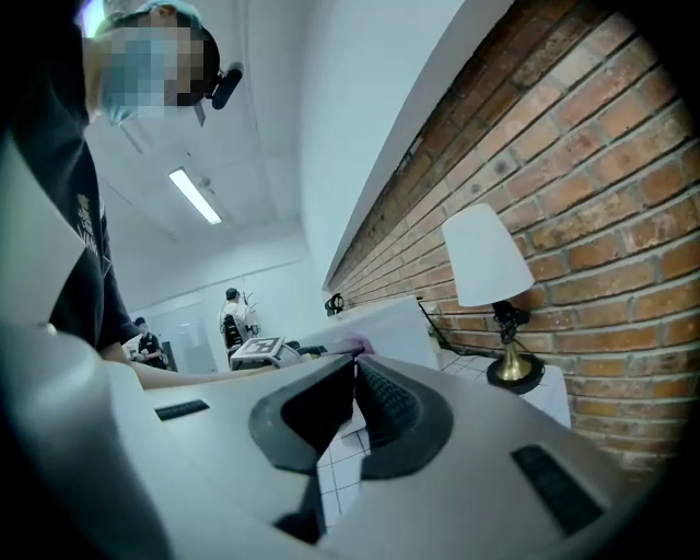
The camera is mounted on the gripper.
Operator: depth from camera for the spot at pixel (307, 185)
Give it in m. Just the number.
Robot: 1.648
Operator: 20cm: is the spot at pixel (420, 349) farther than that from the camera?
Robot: Yes.
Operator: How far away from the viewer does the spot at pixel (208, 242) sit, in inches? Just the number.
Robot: 108.6
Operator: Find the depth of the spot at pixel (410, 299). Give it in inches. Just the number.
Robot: 15.1
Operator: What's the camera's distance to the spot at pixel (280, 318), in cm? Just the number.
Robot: 288.4
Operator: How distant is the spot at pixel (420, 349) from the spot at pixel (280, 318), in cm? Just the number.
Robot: 301.5
